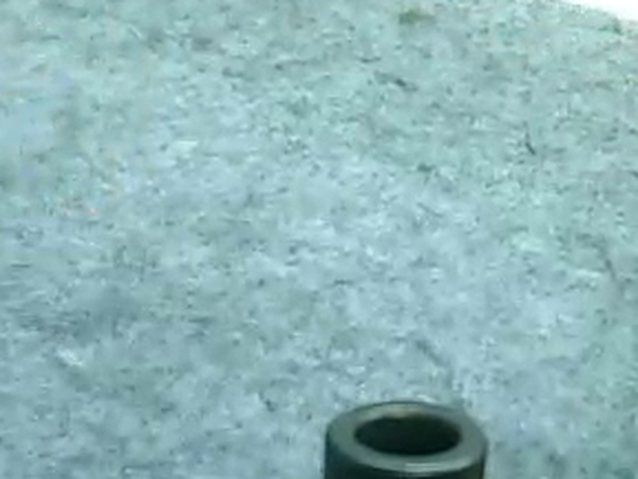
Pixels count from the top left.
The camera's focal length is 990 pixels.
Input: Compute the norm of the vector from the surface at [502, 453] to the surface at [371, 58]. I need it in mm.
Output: About 135 millimetres.
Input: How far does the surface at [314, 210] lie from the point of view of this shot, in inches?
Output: About 10 inches.
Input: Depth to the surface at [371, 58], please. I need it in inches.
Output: About 12 inches.
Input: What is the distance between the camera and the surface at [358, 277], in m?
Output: About 0.24 metres.
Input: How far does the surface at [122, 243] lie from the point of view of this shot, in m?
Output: About 0.25 metres.
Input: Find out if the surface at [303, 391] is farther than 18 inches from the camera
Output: Nope.
